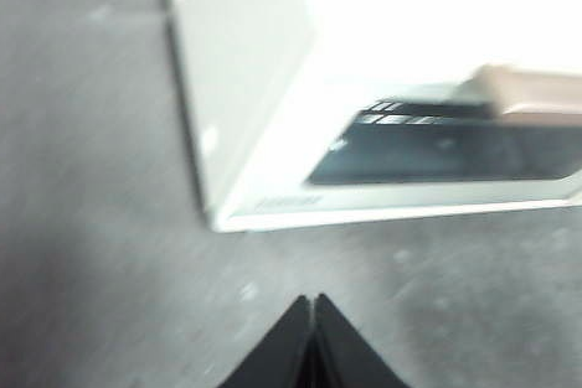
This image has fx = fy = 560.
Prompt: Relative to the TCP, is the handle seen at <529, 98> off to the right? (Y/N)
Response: Y

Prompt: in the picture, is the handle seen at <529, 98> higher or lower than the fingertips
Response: higher

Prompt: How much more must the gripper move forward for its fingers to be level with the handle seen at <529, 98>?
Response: 13.6 cm

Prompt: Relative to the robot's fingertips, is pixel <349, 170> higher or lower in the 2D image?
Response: higher

